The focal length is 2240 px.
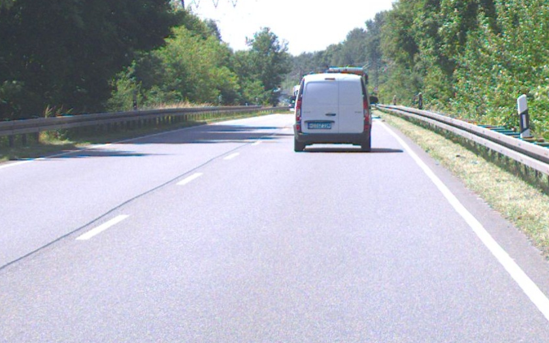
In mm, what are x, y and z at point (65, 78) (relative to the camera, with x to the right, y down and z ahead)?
(-6598, -2907, 70884)

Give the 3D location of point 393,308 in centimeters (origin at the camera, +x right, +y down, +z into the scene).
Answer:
(79, 91, 1495)

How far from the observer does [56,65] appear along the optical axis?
71089 mm

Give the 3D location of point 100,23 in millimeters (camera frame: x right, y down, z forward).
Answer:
(-6045, -5082, 77886)

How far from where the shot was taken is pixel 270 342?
13.0 meters

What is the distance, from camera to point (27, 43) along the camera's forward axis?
67.7 m

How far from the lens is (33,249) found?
2000cm

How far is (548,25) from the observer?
2224 inches

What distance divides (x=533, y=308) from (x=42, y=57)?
57.4 meters

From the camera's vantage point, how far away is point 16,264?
1845 cm

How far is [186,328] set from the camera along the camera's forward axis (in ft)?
45.3

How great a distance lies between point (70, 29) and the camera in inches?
2810

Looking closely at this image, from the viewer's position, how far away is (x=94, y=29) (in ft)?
253
